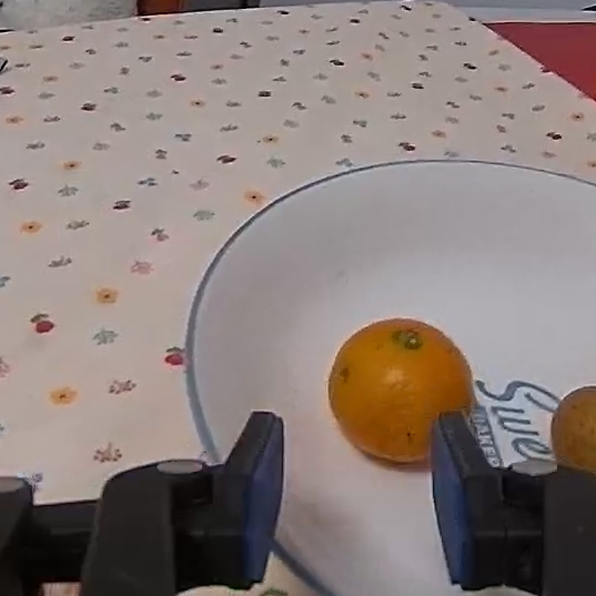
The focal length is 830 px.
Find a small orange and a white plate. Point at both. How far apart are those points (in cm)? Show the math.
Small orange: at (398, 374), depth ≈ 20.9 cm
White plate: at (539, 273), depth ≈ 29.2 cm
Offset across the image ≈ 5.8 cm
Depth offset = 29.2 - 20.9 = 8.3 cm
Distance = √(offset across the image² + depth offset²) = √(5.8² + 8.3²) = 10.1 cm
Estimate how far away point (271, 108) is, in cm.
39.5
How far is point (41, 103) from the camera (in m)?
0.370
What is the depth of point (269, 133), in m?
0.373
